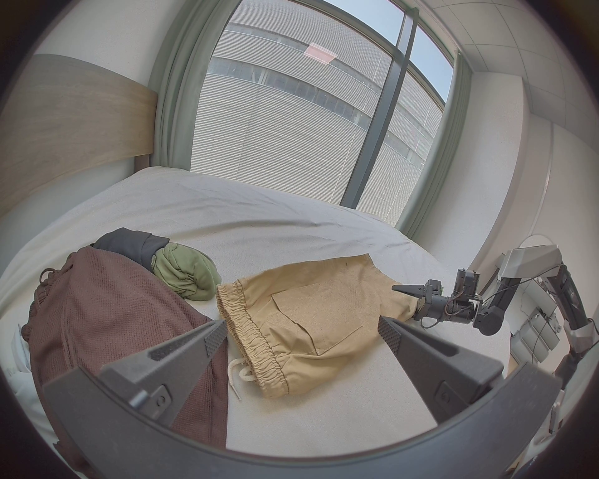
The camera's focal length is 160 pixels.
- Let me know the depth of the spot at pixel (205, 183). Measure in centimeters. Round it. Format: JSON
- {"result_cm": 75}
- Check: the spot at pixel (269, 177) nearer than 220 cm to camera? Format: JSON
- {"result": true}
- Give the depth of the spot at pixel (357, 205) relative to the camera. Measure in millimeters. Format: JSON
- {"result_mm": 1496}
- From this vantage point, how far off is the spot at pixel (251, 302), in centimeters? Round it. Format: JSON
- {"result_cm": 21}
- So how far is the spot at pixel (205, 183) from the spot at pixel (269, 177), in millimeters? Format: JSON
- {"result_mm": 555}
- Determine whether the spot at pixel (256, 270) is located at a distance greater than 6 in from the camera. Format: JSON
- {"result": true}
